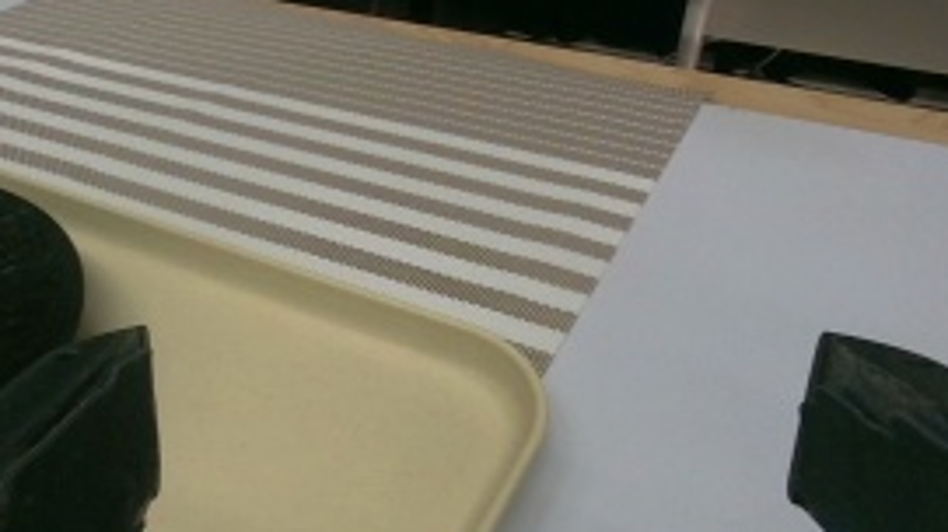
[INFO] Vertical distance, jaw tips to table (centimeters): 7.8
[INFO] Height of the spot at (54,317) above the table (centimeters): 2.3
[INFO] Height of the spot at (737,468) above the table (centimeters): 0.0
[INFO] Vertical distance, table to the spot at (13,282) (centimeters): 2.5
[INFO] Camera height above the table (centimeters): 15.4
